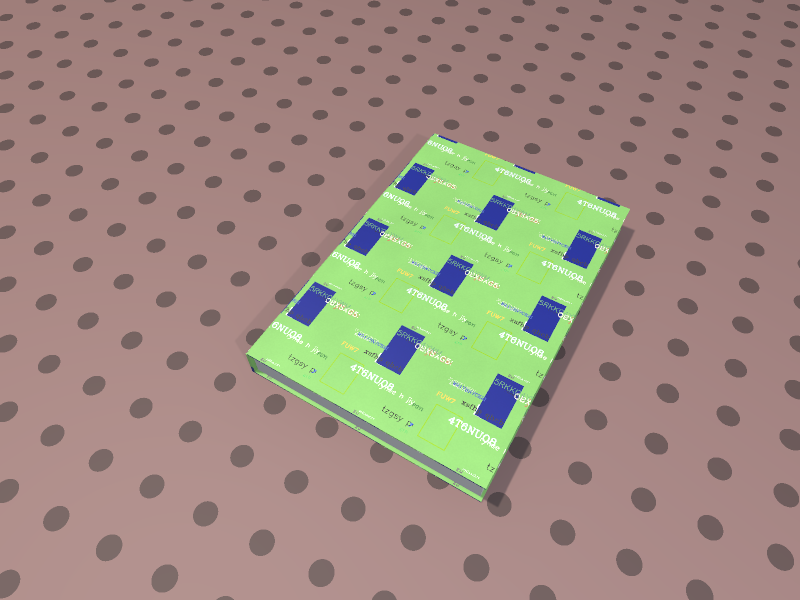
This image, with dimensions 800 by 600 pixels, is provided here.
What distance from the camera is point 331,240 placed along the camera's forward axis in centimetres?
37.6

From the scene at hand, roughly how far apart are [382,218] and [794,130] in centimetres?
31.2

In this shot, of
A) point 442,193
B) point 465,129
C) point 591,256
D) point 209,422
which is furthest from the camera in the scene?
point 465,129

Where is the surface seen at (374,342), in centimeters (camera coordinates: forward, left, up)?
(31.2, 1.3, -2.2)

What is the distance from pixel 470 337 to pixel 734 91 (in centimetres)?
31.8

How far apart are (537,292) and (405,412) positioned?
0.330 ft

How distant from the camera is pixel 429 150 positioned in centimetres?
39.5

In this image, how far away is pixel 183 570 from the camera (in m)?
0.267

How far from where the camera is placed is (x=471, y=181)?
1.244 feet

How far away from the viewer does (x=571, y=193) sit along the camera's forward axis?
374 mm

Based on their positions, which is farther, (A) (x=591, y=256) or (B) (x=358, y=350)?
(A) (x=591, y=256)

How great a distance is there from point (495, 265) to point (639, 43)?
0.286 metres

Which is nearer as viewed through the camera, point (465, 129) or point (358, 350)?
point (358, 350)

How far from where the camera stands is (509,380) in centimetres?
30.0

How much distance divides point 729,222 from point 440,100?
215 millimetres

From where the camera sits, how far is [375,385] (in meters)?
0.298

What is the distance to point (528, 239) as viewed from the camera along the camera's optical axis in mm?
352

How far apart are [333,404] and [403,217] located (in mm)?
122

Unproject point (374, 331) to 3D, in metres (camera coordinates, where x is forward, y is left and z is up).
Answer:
(0.315, 0.013, -0.016)

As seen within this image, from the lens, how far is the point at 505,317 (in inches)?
12.64

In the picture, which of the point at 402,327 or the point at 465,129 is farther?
the point at 465,129

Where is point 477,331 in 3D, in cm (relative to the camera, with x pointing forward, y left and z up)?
(31.6, -4.0, -1.6)

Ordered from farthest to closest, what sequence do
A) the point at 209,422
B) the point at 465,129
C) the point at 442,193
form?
the point at 465,129 > the point at 442,193 > the point at 209,422
